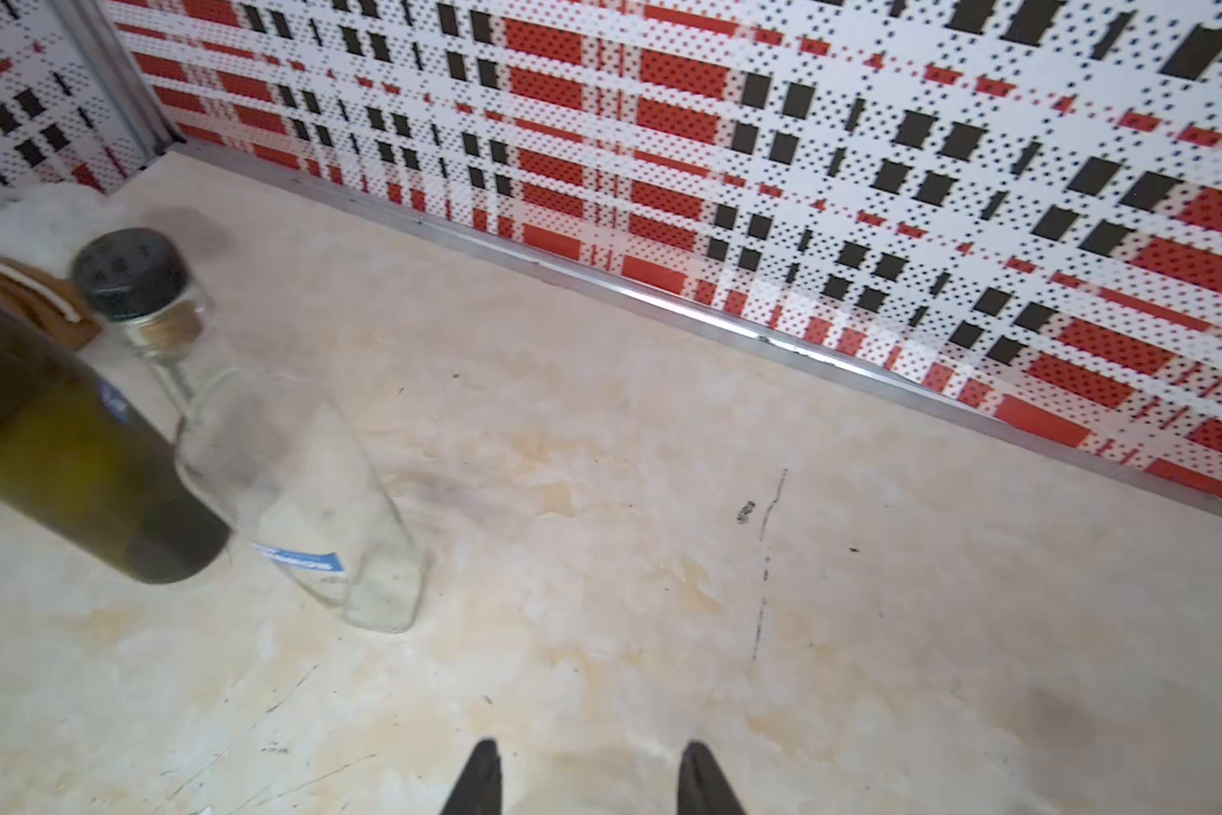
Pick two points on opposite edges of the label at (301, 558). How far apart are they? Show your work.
True size ≈ 3.9 cm
Edges: (261, 552), (342, 565)
Size in pixels = sqrt((342 - 261)^2 + (565 - 552)^2) = 82 px
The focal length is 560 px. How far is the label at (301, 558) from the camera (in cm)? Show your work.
Depth = focal length * true size / size in pixels = 560 * 3.9 / 82 = 26.6 cm
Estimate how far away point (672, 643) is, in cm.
37.7
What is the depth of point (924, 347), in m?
0.493
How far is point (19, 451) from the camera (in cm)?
27.3
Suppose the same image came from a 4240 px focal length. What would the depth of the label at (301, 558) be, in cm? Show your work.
Depth = focal length * true size / size in pixels = 4240 * 3.9 / 82 = 201.7 cm
